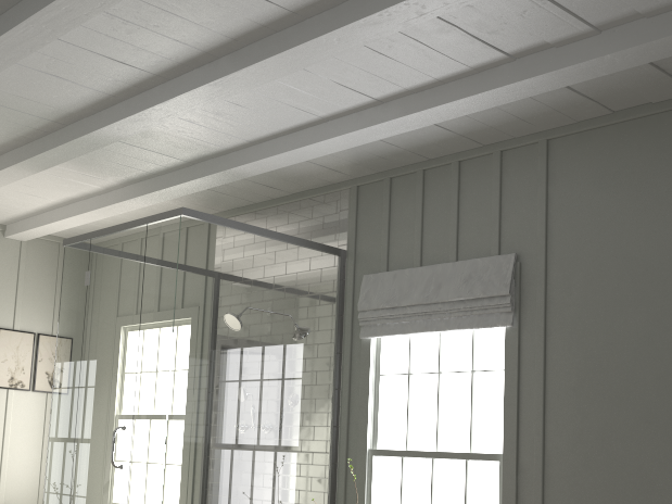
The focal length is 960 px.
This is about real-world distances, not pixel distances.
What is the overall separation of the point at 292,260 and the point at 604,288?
177 cm

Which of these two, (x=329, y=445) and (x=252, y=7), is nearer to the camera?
(x=252, y=7)

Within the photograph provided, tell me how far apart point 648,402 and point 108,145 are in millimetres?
2953

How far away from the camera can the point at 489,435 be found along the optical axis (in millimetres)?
4888

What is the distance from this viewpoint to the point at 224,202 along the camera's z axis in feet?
21.2

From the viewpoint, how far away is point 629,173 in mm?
4587

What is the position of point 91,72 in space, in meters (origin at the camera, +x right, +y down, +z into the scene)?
(-1.11, -0.82, 4.37)

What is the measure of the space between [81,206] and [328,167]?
75.4 inches

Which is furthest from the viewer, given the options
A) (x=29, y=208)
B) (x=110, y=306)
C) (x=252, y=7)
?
(x=29, y=208)

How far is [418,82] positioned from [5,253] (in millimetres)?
4202

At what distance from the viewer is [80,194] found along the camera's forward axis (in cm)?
641

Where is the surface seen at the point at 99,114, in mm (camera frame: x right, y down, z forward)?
(-1199, -696, 4849)

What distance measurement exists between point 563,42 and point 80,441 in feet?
10.8

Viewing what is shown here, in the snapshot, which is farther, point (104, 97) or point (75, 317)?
point (75, 317)

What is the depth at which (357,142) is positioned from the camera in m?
4.91

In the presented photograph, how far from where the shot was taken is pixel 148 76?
440 centimetres

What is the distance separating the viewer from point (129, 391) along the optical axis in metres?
5.03

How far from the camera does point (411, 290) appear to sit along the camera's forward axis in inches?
209

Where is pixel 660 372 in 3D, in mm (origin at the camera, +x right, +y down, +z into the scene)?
(1410, 527, 4286)

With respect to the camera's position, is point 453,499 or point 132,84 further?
point 453,499

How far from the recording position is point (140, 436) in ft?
16.0

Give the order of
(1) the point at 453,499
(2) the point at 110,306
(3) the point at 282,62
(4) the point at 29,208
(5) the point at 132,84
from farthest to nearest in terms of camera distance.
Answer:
(4) the point at 29,208 → (2) the point at 110,306 → (1) the point at 453,499 → (5) the point at 132,84 → (3) the point at 282,62

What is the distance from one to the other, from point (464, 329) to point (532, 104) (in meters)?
1.18
